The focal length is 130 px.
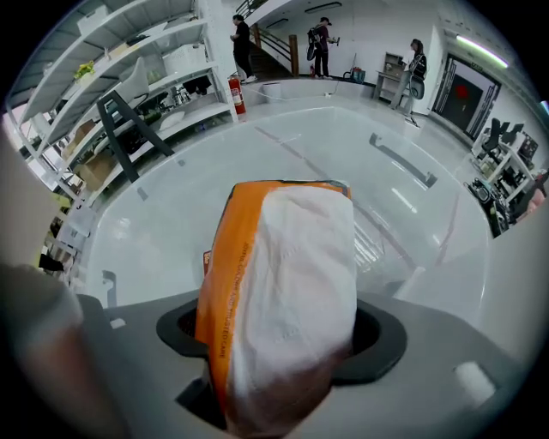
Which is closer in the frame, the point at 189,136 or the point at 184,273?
the point at 184,273

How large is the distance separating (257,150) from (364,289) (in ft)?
1.442

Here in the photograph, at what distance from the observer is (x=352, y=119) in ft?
0.768

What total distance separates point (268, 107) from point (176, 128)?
41.16 inches

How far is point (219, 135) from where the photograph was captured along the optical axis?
0.198 m

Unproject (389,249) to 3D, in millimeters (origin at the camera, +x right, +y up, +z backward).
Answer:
(369, -84, -331)

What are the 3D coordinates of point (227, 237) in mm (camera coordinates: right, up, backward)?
(-32, -10, -86)

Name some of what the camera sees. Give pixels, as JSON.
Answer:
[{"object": "tissue pack", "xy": [282, 291]}]

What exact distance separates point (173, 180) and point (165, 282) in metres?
0.370

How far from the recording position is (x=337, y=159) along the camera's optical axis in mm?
331

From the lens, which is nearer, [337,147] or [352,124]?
[352,124]

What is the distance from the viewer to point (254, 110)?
124.5 centimetres

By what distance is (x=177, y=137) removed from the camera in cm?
110.5

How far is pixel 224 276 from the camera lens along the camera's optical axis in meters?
0.083

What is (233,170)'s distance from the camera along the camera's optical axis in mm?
263

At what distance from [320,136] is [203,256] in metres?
0.448

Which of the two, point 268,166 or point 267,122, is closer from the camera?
point 267,122

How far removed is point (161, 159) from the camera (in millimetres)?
905
